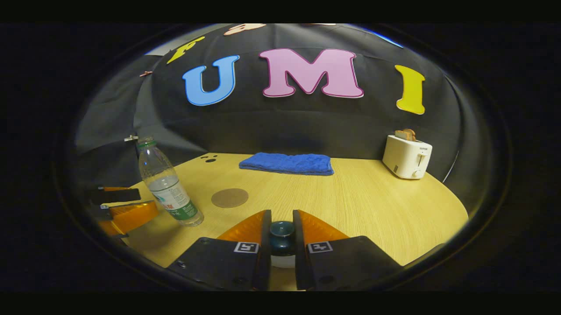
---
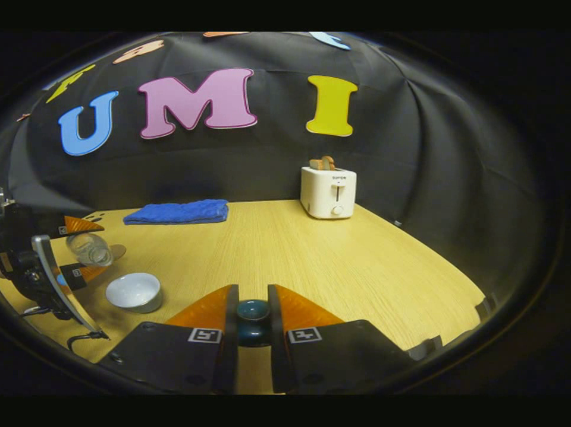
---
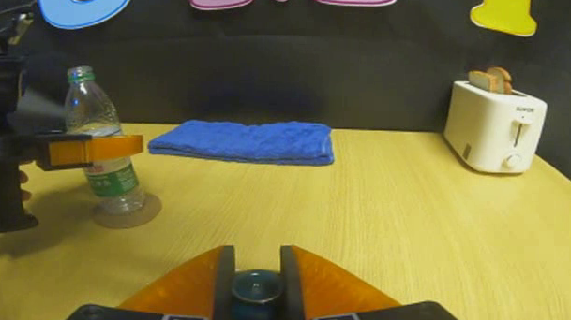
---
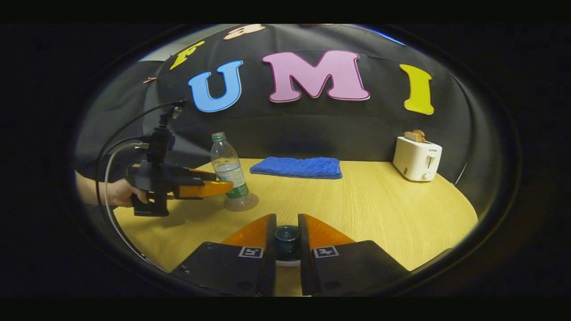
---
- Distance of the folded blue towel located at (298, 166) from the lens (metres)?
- 0.550 meters
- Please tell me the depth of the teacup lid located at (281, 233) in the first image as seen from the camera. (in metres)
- 0.104 meters
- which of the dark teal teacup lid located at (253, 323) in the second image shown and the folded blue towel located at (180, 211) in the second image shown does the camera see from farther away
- the folded blue towel
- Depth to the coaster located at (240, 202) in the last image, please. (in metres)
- 0.347 meters
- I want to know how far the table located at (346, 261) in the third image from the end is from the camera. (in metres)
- 0.348 meters
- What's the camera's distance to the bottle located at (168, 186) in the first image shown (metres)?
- 0.173 meters
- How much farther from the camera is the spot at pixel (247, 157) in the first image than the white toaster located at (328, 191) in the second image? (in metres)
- 0.156 meters
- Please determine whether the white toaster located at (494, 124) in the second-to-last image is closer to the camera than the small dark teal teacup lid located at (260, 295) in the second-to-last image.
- no
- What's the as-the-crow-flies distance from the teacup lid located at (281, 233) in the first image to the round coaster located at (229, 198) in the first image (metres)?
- 0.278 meters
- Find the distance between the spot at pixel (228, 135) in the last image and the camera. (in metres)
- 0.656 meters
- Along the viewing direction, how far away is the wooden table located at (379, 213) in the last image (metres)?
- 0.270 meters
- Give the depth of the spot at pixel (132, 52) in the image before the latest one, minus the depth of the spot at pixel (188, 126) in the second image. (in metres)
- 0.074 meters
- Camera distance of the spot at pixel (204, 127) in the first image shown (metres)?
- 0.634 meters
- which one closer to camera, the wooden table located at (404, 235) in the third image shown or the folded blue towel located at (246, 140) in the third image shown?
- the wooden table
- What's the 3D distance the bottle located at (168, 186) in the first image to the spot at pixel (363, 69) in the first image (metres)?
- 0.712 meters
